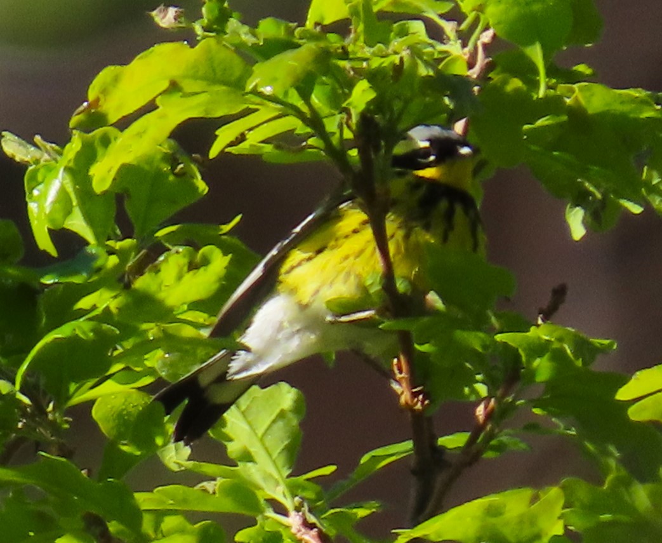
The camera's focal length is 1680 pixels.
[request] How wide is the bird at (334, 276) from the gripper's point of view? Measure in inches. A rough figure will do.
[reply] about 2in
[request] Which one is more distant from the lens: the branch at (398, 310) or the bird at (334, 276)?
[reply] the bird
